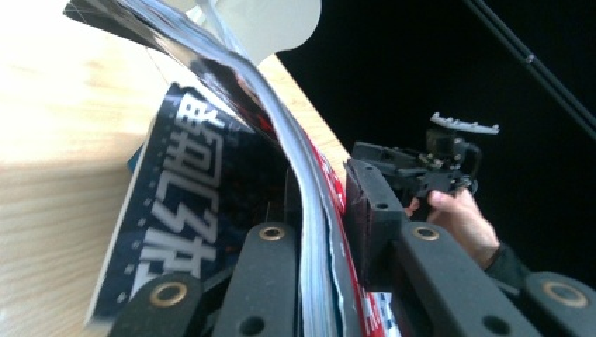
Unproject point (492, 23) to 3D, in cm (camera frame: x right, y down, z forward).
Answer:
(64.3, -48.3, 100.3)

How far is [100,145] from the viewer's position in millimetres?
230

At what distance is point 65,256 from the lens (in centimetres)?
17.2

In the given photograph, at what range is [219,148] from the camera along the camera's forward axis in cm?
23.9

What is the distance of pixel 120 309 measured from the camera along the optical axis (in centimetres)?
12.4

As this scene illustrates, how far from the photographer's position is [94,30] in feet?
0.99

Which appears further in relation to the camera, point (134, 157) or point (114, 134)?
point (114, 134)

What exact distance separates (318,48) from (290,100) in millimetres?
896

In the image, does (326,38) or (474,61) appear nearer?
(474,61)

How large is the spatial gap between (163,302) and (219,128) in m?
0.21

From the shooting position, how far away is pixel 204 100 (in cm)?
25.5

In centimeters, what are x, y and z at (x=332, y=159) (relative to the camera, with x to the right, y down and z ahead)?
(5.9, -1.6, 53.5)

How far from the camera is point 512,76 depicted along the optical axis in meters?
1.01

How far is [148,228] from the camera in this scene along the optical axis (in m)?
0.16

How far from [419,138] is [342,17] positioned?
23.78 inches

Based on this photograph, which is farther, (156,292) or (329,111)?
(329,111)

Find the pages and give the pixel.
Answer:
(281, 113)

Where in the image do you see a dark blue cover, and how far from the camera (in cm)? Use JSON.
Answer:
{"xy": [183, 204], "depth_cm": 18.2}

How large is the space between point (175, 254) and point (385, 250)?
4.73 inches
